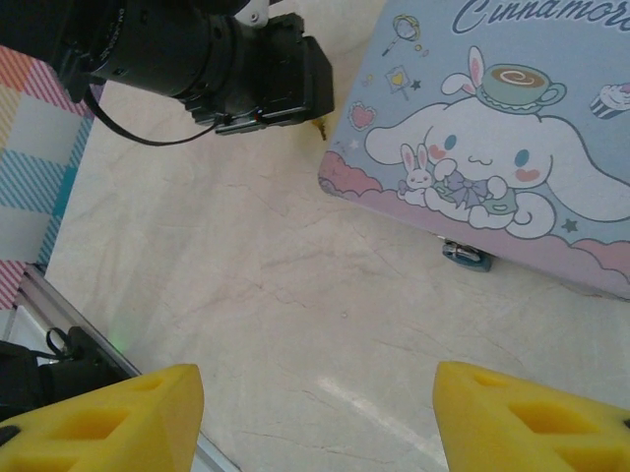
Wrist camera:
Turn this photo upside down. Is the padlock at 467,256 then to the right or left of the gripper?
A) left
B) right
A) left
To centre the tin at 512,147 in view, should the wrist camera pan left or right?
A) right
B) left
A) right
